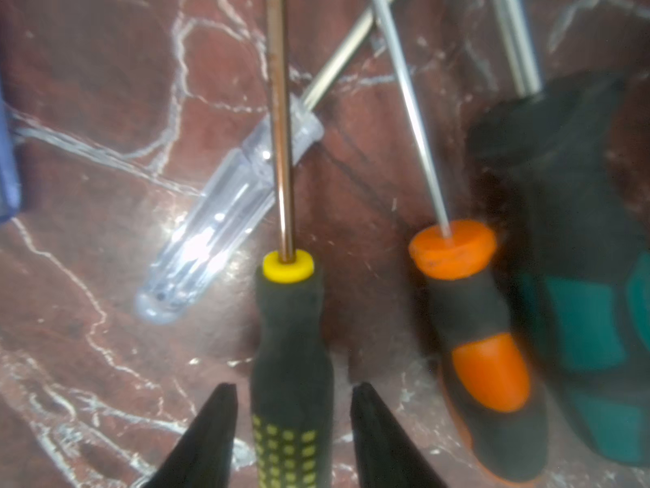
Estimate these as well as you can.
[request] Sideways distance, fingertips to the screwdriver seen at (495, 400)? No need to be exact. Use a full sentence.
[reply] The sideways correction needed to align the end effector with the screwdriver seen at (495, 400) is 2 in to the right.
